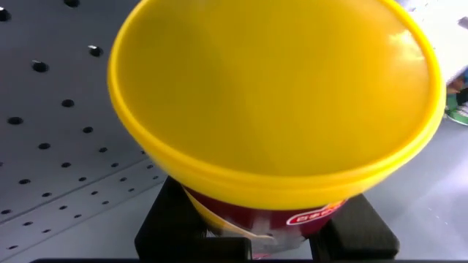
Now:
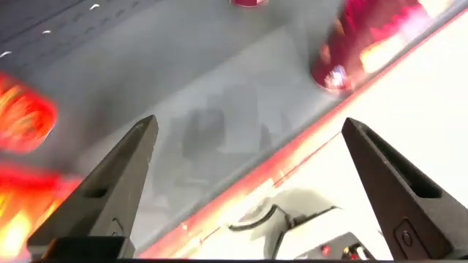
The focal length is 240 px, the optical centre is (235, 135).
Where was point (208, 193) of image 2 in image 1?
out of view
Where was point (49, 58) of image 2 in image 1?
out of view
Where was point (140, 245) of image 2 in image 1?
out of view
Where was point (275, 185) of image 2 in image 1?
out of view
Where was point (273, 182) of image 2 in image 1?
out of view
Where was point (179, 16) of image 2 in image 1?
[113, 247]
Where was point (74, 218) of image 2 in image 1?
on the gripper
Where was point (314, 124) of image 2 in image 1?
out of view
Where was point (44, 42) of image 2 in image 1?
out of view
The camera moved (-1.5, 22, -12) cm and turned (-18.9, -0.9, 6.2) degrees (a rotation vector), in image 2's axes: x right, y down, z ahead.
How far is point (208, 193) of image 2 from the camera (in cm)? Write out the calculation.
In image 1: out of view, so can't triangulate
Depth by eye ≈ 27.7 cm
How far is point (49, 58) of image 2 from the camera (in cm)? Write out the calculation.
In image 1: out of view, so can't triangulate
Depth by eye ≈ 33.5 cm
